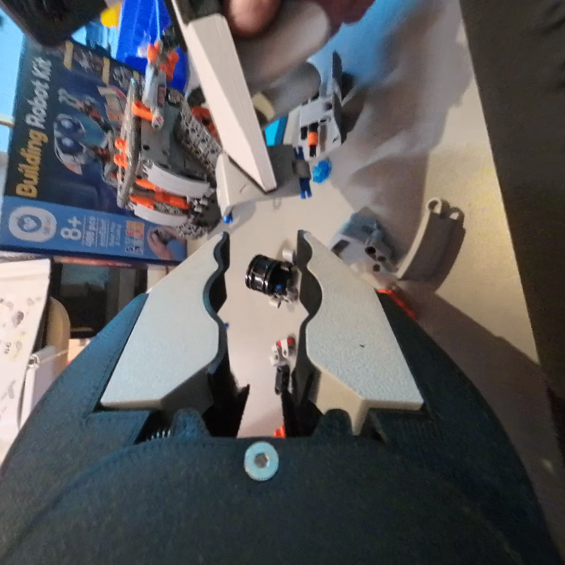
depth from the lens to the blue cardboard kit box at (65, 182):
0.343 m.
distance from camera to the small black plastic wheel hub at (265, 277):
0.215 m.
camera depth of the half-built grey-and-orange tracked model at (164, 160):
0.234 m.
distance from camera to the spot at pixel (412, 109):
0.155 m.
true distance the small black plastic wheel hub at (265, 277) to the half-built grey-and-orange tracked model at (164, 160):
0.137 m.
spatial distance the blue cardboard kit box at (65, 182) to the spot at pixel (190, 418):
0.419 m.
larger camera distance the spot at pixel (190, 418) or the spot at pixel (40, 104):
The spot at pixel (40, 104).
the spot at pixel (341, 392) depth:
0.068 m.
